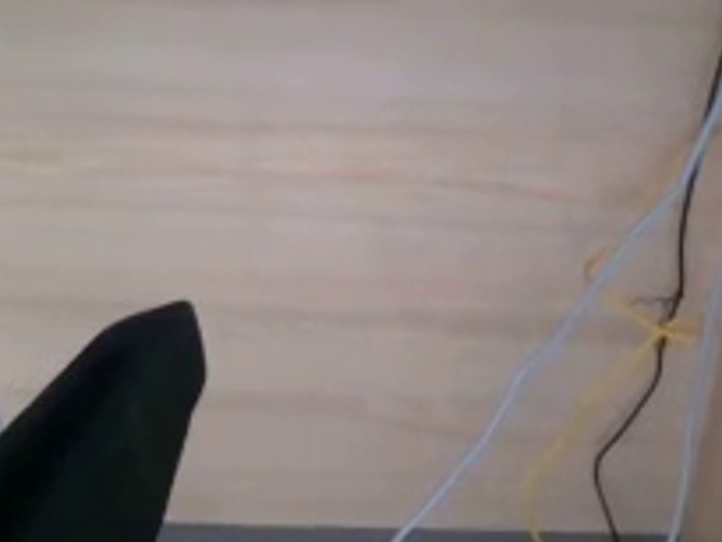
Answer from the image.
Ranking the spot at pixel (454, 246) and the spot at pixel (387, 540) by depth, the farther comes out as the spot at pixel (387, 540).
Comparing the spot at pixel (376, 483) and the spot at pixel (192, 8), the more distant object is the spot at pixel (376, 483).
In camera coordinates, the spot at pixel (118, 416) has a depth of 11.8 centimeters.
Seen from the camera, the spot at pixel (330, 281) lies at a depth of 107.3 centimeters.
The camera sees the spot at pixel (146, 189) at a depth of 103.5 centimeters.
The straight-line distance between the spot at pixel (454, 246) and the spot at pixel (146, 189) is 25.9 centimeters.
